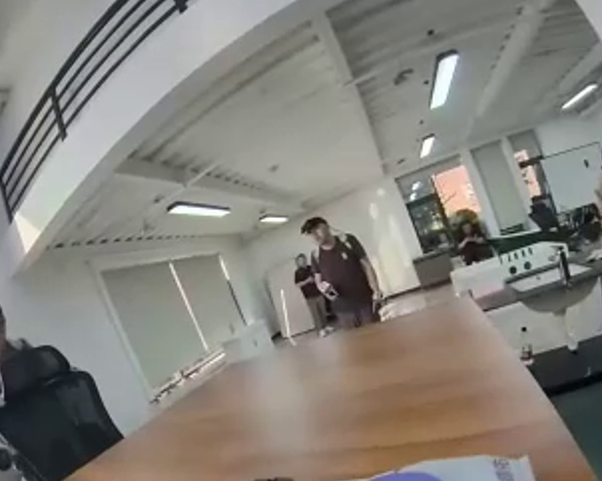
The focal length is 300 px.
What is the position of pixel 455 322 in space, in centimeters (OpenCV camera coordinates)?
(40.0, 18.9, 71.6)

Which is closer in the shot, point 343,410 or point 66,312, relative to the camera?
point 343,410

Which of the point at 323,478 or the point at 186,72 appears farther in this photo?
the point at 186,72

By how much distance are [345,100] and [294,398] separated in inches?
137.70

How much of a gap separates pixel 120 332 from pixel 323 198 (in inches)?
181.41

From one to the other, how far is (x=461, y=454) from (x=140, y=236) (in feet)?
17.480

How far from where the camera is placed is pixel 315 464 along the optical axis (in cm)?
33.4

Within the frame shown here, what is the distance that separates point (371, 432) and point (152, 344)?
4872 mm

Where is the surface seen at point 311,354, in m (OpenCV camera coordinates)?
(0.040, 0.358, 0.912)

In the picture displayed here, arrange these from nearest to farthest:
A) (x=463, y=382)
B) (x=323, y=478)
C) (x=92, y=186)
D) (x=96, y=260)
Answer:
(x=323, y=478) → (x=463, y=382) → (x=92, y=186) → (x=96, y=260)

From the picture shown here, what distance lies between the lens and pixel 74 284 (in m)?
3.512

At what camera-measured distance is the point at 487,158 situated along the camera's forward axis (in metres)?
5.717

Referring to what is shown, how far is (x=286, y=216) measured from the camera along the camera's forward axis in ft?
20.147

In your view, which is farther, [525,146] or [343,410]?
[525,146]

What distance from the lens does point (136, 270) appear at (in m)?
4.656

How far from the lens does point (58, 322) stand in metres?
3.062

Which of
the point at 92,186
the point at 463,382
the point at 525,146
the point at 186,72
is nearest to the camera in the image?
the point at 463,382

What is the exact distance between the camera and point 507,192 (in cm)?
563.0

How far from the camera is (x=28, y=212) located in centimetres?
245.5

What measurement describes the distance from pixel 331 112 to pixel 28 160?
11.352 feet

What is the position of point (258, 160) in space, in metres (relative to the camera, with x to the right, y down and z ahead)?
(-0.561, -1.087, 4.162)

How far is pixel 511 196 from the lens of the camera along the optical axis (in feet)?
18.418

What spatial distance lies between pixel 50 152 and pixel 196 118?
1555 mm
